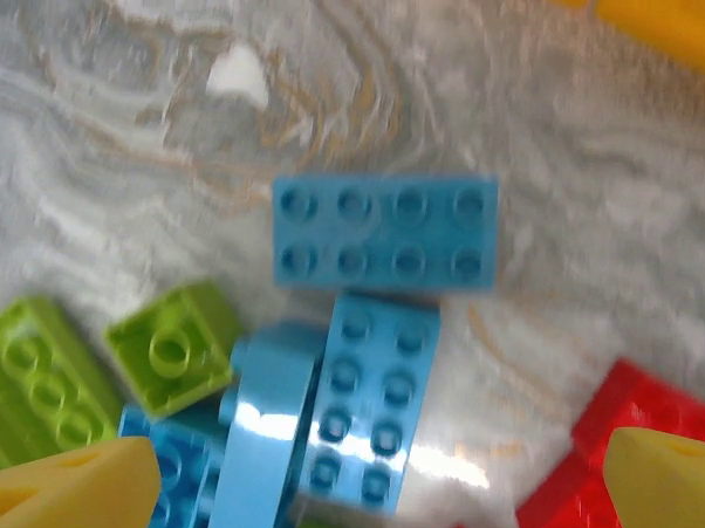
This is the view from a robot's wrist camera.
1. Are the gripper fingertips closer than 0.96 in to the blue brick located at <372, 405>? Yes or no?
No.
